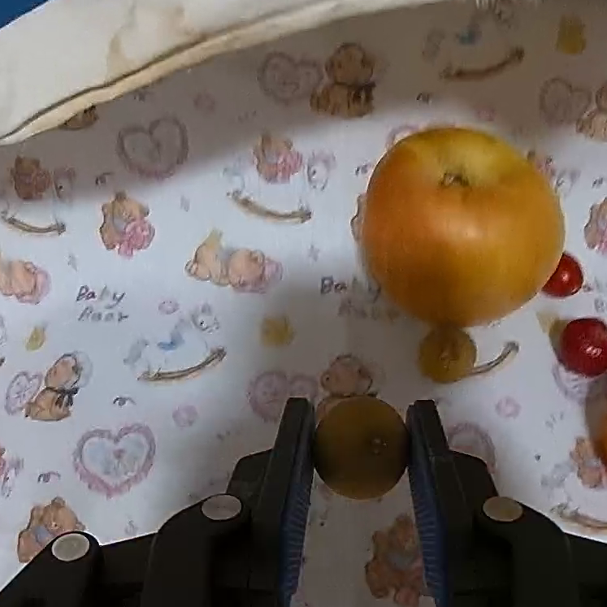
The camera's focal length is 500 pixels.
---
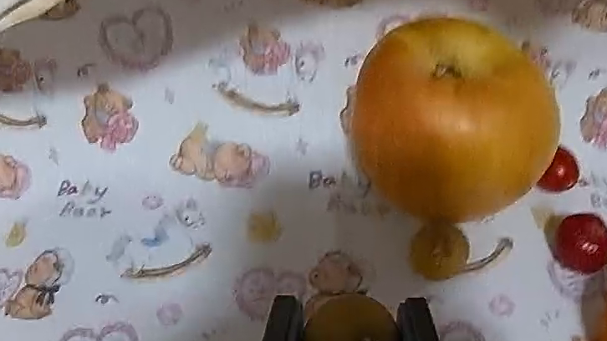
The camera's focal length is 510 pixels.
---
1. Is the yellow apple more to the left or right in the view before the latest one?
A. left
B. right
B.
